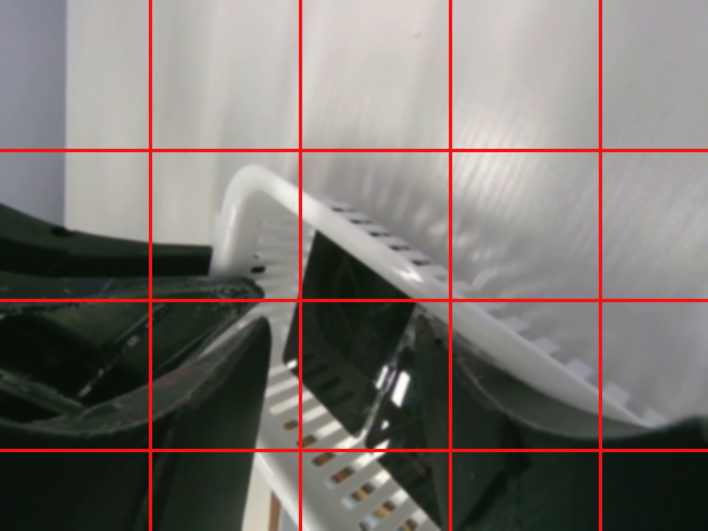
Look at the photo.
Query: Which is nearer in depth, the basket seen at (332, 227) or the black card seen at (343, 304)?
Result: It looks like the basket is nearer.
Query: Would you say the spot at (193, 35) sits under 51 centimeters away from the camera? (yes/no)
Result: Yes.
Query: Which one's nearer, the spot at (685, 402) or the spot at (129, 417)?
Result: The nearer one is the spot at (129, 417).
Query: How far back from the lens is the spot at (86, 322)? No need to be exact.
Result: Roughly 16 centimeters.
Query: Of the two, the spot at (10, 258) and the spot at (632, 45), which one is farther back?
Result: The spot at (10, 258) is deeper.
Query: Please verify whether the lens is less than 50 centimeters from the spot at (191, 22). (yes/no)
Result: Yes.
